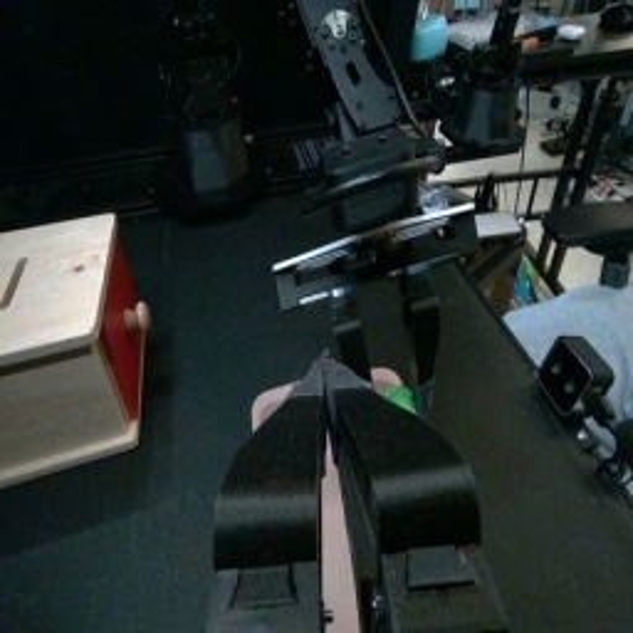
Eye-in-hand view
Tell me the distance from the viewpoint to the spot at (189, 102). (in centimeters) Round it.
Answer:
about 59 cm
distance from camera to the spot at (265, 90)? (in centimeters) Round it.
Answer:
about 75 cm
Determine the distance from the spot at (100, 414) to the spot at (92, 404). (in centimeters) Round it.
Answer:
about 1 cm
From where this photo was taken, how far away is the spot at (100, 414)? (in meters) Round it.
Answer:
about 0.36 m
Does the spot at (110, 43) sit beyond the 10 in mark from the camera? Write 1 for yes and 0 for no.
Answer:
1
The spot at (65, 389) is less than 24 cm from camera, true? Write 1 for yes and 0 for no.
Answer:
0
